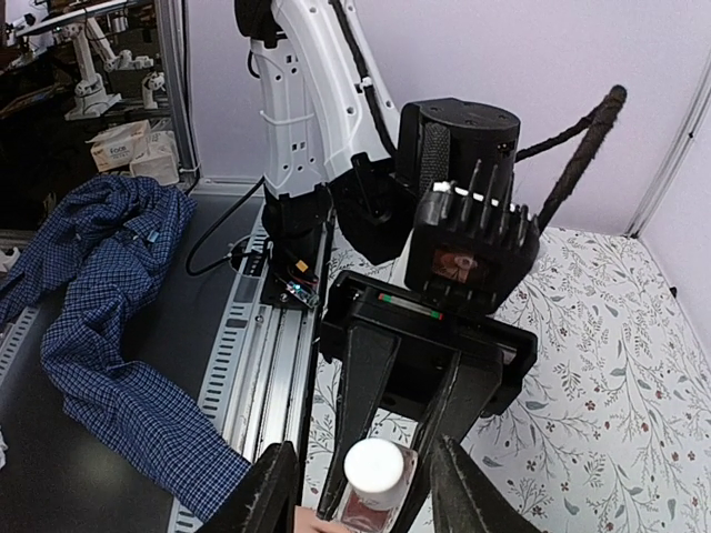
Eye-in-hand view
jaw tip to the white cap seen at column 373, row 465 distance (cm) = 0.7
